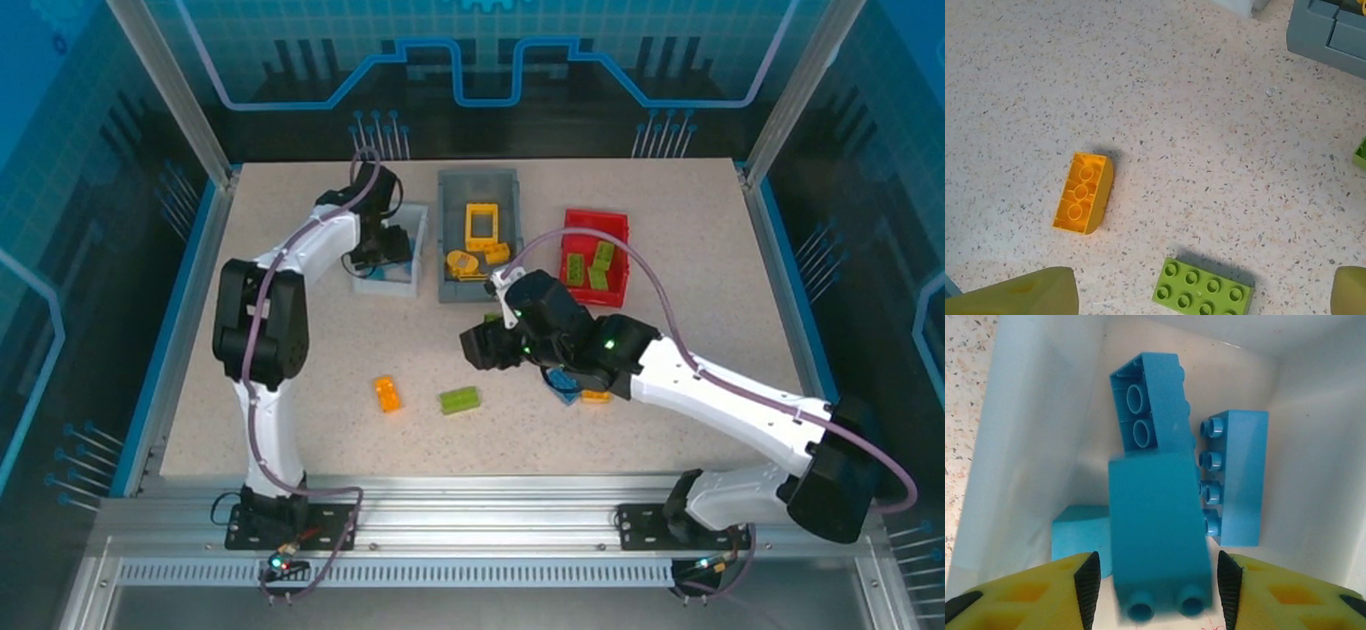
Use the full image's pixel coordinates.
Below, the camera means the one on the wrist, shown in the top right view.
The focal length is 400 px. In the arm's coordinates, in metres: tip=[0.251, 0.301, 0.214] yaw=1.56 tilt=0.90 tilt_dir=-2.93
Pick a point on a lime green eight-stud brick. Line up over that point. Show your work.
Lime green eight-stud brick: at (1204, 293)
Where the gripper would land: (1282, 301)
Offset right in the image ≈ -0.049 m
Offset up in the image ≈ 0.005 m
Image right, in the arm's axes = (cos(yaw), sin(yaw)) = (cos(1.56), sin(1.56)) = (0.011, 1.000)
Image up, in the arm's axes = (-sin(yaw), cos(yaw)) = (-1.000, 0.011)
Move = offset right · image right + offset up · image up = -0.049 · (0.011, 1.000) + 0.005 · (-1.000, 0.011) = (-0.006, -0.049) m
Goal = tip + move = (0.251, 0.301) + (-0.006, -0.049) = (0.245, 0.252) m
Length of the move = √((-0.006)² + (-0.049)²) = 0.049 m
Lined up to begin with (within 0.02 m)? 0.049 ≥ 0.02, so no
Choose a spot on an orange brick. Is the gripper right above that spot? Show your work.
Orange brick: at (1083, 193)
Where the gripper would land: (1282, 301)
Offset right in the image ≈ -0.151 m
Offset up in the image ≈ 0.084 m
Image right, in the arm's axes = (cos(yaw), sin(yaw)) = (cos(1.56), sin(1.56)) = (0.011, 1.000)
Image up, in the arm's axes = (-sin(yaw), cos(yaw)) = (-1.000, 0.011)
Move = offset right · image right + offset up · image up = -0.151 · (0.011, 1.000) + 0.084 · (-1.000, 0.011) = (-0.086, -0.150) m
Goal = tip + move = (0.251, 0.301) + (-0.086, -0.150) = (0.165, 0.151) m
Length of the move = √((-0.086)² + (-0.150)²) = 0.173 m
Lined up (within 0.02 m)? 0.173 ≥ 0.02, so no
